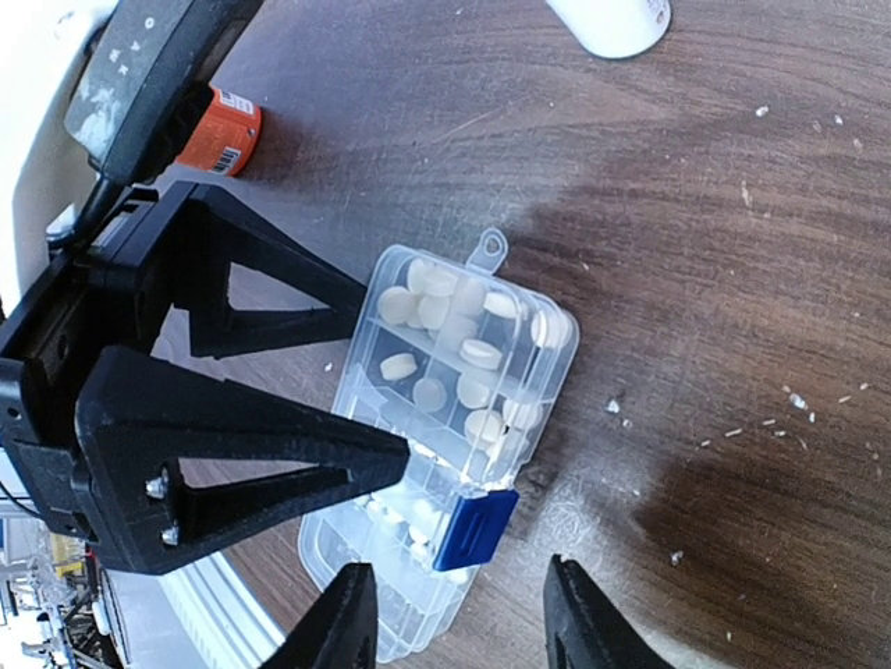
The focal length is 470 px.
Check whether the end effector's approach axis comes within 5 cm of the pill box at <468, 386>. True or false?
True
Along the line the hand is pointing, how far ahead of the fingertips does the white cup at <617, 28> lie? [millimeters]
72 mm
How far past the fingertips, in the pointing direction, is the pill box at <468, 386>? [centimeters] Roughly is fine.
5 cm
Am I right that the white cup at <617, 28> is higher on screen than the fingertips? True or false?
True
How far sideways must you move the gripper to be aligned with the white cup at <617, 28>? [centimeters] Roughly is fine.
4 cm to the right
